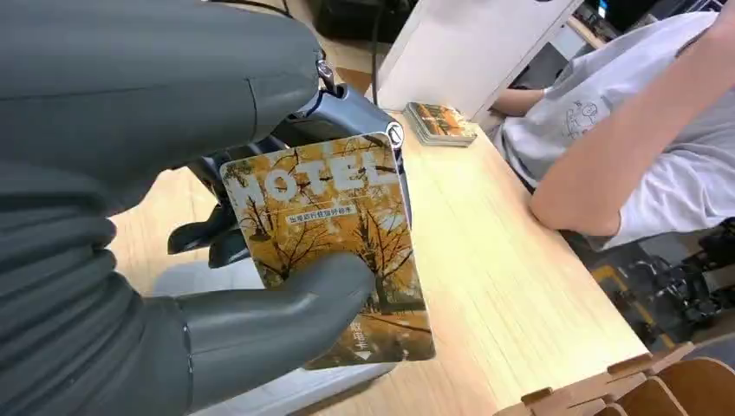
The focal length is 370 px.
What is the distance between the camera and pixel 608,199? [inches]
Maybe 14.2 in.

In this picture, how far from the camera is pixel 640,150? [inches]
About 13.2 in from the camera.

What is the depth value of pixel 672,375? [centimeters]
17.5 cm from the camera.

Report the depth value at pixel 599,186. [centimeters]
Estimated at 35.9 cm.

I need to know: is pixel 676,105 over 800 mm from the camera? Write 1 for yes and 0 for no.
0

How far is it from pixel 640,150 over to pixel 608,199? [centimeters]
They're about 5.3 cm apart.

